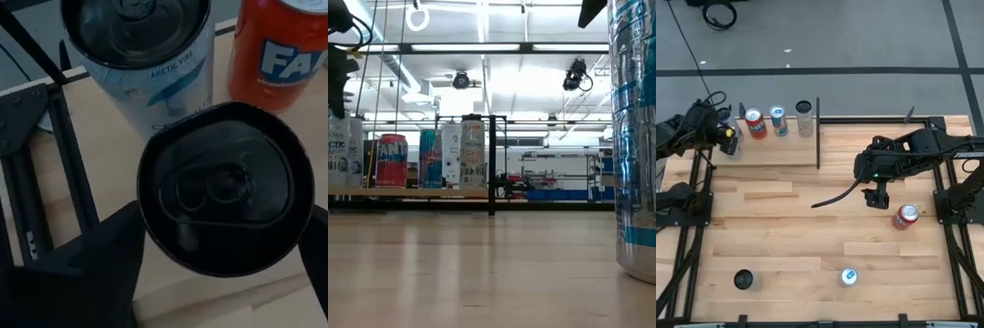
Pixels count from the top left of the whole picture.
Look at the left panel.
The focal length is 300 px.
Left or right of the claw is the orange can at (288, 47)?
right
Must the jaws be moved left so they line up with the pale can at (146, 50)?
Yes
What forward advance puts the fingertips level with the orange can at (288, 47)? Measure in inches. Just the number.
3.1
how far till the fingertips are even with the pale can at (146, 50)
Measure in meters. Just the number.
0.015
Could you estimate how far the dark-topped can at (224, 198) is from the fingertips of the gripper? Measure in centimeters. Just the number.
1.9
